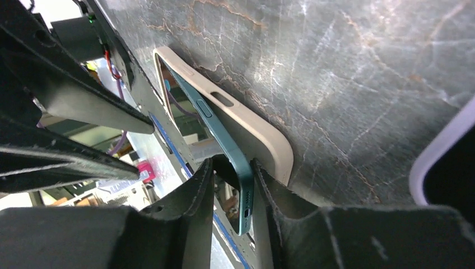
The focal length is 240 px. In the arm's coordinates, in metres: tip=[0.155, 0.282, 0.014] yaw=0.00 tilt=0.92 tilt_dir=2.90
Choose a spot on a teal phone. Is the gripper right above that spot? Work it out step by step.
Teal phone: at (236, 157)
Spot straight below the gripper: (250, 153)
Error right in the image ≈ 0.014 m (as if seen from straight overhead; perspective puts the point's pixel left of the landing spot)
Error up in the image ≈ 0.021 m
Image right, in the arm's axes = (cos(yaw), sin(yaw)) = (cos(0.00), sin(0.00)) = (1.000, 0.000)
Image up, in the arm's axes = (-sin(yaw), cos(yaw)) = (0.000, 1.000)
Move = error right × image right + error up × image up = 0.014 × (1.000, 0.000) + 0.021 × (0.000, 1.000) = (0.014, 0.021) m
Target = tip + move = (0.155, 0.282) + (0.014, 0.021) = (0.169, 0.303) m
Distance to move = √(0.014² + 0.021²) = 0.025 m
Lined up (within 0.02 m)? 0.025 ≥ 0.02, so no
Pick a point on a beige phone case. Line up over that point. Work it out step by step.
Beige phone case: at (262, 143)
Spot straight below the gripper: (250, 153)
Error right in the image ≈ 0.022 m
Error up in the image ≈ 0.030 m
Image right, in the arm's axes = (cos(yaw), sin(yaw)) = (cos(0.00), sin(0.00)) = (1.000, 0.000)
Image up, in the arm's axes = (-sin(yaw), cos(yaw)) = (0.000, 1.000)
Move = error right × image right + error up × image up = 0.022 × (1.000, 0.000) + 0.030 × (0.000, 1.000) = (0.022, 0.030) m
Target = tip + move = (0.155, 0.282) + (0.022, 0.030) = (0.177, 0.312) m
Distance to move = √(0.022² + 0.030²) = 0.037 m
Already lined up (within 0.02 m)? 0.037 ≥ 0.02, so no
